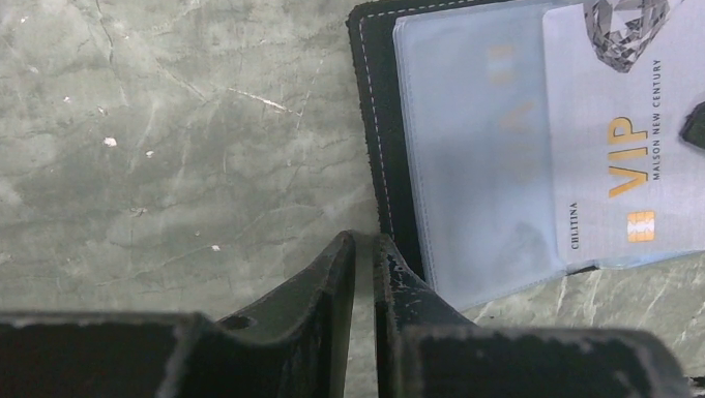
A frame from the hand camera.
Please give distance of pixel (120, 85) from pixel (391, 115). Use centimeters. Approximately 7.7 cm
depth of pixel (281, 88)
Use centimeters. Approximately 13.3 cm
Estimate depth: pixel (120, 85). Use centimeters. Approximately 12.9 cm
Where along the depth axis is pixel (552, 281), counting from the camera? Use centimeters. Approximately 16.7 cm
How far does the camera sit from pixel (391, 115)? Use centimeters. Approximately 13.0 cm
Could you tell me how far apart pixel (281, 88) and pixel (432, 165) really are? Use centimeters. Approximately 5.1 cm
How far is pixel (525, 150) from me, looking through this camera? Use centimeters. Approximately 13.6 cm
